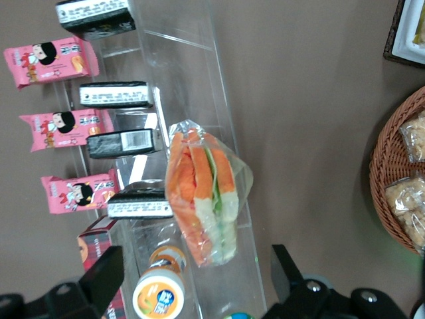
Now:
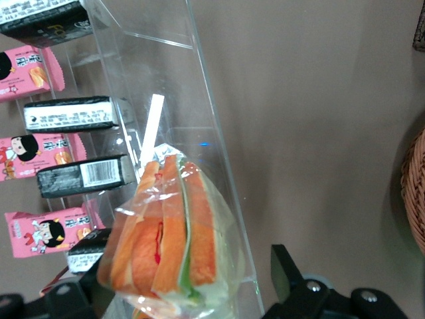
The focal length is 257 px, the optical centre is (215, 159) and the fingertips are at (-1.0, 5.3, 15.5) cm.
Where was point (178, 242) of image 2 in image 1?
[207, 176]
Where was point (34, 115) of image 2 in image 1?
[87, 93]
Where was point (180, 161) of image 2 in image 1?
[200, 131]
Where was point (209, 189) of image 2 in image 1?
[224, 148]
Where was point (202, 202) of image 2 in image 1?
[220, 155]
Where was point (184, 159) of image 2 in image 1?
[202, 131]
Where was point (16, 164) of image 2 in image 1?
[56, 135]
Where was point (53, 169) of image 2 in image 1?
[99, 136]
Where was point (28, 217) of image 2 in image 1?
[64, 180]
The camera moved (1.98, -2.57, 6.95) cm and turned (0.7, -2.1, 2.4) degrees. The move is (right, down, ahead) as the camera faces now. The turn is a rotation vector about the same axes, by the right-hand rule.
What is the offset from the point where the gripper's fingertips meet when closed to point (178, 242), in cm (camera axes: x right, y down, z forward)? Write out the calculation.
In image 1: (207, 176)
Lens distortion: small
With the camera's turn undone = (207, 176) rotated by (-0.7, 2.1, -2.4) degrees = (217, 179)
Disparity in y = 179 - 242 = -63 px
Pixels from centre = 179 - 159 = 20 px
Depth = (focal length * move down - pixels from centre * move ahead) / disparity = (257 * (-2.57) - 20 * 6.95) / (-63) = (-660.49 - 139) / (-63) = -799.49 / (-63) = 12.7 cm
Right of the camera = (x - centre x) * depth / focal length = (178 - 215) * 12.7 / 257 = -1.8 cm
Down from the camera = (y - centre y) * depth / focal length = (242 - 159) * 12.7 / 257 = 4.1 cm
Offset = (right, down, depth) - fingertips = (-1.8, 4.1, 12.7) - (-1.0, 5.3, 15.5) = (-0.8, -1.2, -2.8) cm
Is that point where the fingertips would close? maybe
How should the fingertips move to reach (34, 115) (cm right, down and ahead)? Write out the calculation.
In image 1: (87, 93)
Lens distortion: small
With the camera's turn undone = (87, 93) rotated by (-0.7, 2.1, -2.4) degrees = (96, 103)
Disparity in x = 96 - 34 = 62 px
Pixels from centre = 96 - 215 = -119 px
Depth = (focal length * move right - pixels from centre * move ahead) / disparity = (257 * 1.98 - (-119) * 6.95) / 62 = (508.86 - (-827.05)) / 62 = 1335.91 / 62 = 21.5 cm
Right of the camera ~ -15.4 cm
Down from the camera ~ -3.8 cm
Offset = (right, down, depth) - fingertips = (-15.4, -3.8, 21.5) - (-1.0, 5.3, 15.5) = (-14.4, -9.1, 6.0) cm
Is that point where the fingertips would close? no
